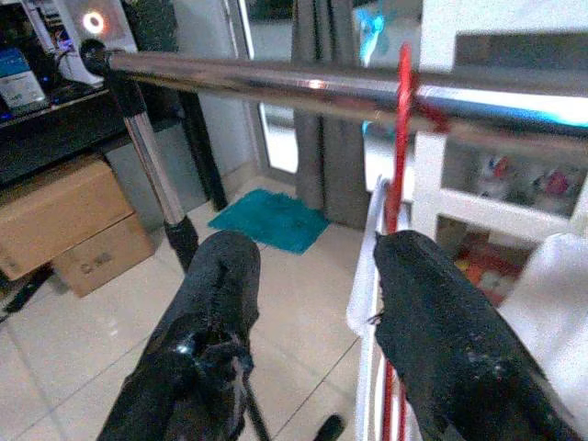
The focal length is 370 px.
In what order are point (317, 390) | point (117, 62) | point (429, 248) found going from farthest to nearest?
point (317, 390) → point (117, 62) → point (429, 248)

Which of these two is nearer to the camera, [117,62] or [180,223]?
[117,62]

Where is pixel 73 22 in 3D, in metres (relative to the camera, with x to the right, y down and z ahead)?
(-0.640, -0.563, 1.069)

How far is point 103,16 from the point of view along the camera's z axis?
3.662 feet

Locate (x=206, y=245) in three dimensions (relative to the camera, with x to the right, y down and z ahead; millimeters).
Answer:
(-23, 7, 96)

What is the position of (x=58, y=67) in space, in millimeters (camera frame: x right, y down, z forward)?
(-766, -486, 1198)

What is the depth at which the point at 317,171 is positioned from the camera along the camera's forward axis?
1.25 metres

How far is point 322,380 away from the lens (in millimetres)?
945

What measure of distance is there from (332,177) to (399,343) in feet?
3.80

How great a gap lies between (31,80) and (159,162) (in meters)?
1.10

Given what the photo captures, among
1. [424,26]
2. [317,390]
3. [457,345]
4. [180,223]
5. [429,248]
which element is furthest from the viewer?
[317,390]

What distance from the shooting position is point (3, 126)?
3.464 feet

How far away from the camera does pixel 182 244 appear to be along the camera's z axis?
39.3cm

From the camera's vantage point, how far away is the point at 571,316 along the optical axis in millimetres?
194

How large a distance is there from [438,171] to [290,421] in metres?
0.67

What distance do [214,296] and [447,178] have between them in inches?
30.50

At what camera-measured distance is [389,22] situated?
39.70 inches

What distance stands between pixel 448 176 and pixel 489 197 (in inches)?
3.49

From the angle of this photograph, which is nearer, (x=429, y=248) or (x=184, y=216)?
(x=429, y=248)

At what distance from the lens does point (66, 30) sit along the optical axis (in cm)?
112.2

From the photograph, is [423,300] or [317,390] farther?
[317,390]

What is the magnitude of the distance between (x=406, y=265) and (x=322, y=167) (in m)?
1.17

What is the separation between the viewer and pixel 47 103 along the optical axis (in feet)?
3.67
